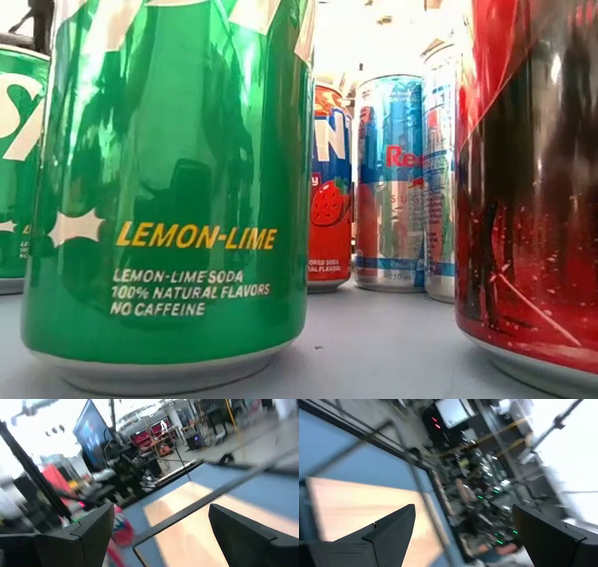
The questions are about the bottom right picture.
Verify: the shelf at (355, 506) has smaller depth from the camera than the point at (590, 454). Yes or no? Yes
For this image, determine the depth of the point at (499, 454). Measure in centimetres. 304.8 cm
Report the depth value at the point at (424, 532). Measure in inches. 15.8 in
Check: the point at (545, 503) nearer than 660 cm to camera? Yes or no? Yes
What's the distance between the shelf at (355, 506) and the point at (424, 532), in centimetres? 19.4 cm
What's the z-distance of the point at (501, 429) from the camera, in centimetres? 306.0 cm
